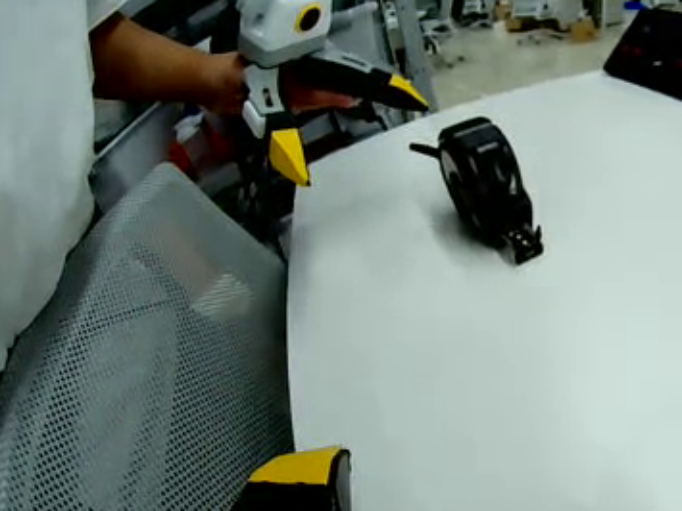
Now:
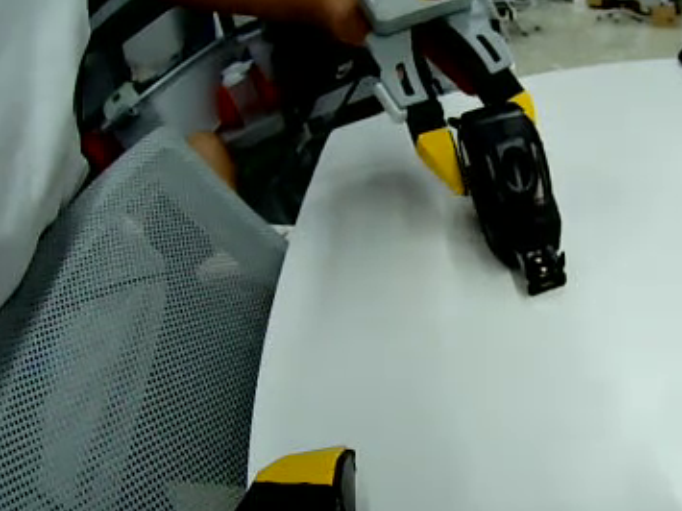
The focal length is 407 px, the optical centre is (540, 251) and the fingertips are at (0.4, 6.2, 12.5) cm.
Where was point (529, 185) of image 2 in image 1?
[506, 177]
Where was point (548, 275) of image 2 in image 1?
[530, 246]
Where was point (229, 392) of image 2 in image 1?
[255, 401]
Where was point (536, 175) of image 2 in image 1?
[510, 170]
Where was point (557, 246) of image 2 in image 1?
[532, 224]
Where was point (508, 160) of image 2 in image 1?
[488, 159]
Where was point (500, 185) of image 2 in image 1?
[484, 178]
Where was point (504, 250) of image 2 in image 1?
[489, 234]
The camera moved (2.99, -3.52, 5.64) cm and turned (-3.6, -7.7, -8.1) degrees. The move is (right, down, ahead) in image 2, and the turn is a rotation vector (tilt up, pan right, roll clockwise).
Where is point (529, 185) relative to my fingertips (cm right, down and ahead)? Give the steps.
In image 1: (506, 177)
Lens distortion: small
Without the rotation = (506, 177) rotated by (3.6, 7.7, 8.1) degrees = (573, 150)
Parallax in x = 573 − 529 = 44 px
Pixels from centre = 573 − 540 = 33 px
Depth = (focal length × move right − pixels from centre × move ahead) / parallax = (407 × 2.99 − 33 × 5.64) / 44 = (1216.93 − 186.12) / 44 = 1030.81 / 44 = 23.4 cm
Right of the camera = (x − centre x) × depth / focal length = (529 − 540) × 23.4 / 407 = -0.6 cm
Down from the camera = (y − centre y) × depth / focal length = (185 − 251) × 23.4 / 407 = -3.8 cm
From the fingertips = (right, down, depth) − fingertips = (-0.6, -3.8, 23.4) − (0.4, 6.2, 12.5) = (-1.0, -10.0, 10.9) cm
Would the fingertips close on that exact spot? no
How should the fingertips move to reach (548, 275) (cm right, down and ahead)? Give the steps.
In image 1: (530, 246)
Lens distortion: small
Without the rotation = (530, 246) rotated by (3.6, 7.7, 8.1) degrees = (587, 223)
Parallax in y = 223 − 275 = -52 px
Pixels from centre = 223 − 251 = -28 px
Depth = (focal length × move down − pixels from centre × move ahead) / parallax = (407 × (-3.52) − (-28) × 5.64) / (-52) = (-1432.64 − (-157.92)) / (-52) = -1274.72 / (-52) = 24.5 cm
Right of the camera = (x − centre x) × depth / focal length = (548 − 540) × 24.5 / 407 = 0.5 cm
Down from the camera = (y − centre y) × depth / focal length = (275 − 251) × 24.5 / 407 = 1.4 cm
From the fingertips = (right, down, depth) − fingertips = (0.5, 1.4, 24.5) − (0.4, 6.2, 12.5) = (0.1, -4.8, 12.0) cm
Would the fingertips close on that exact spot? no
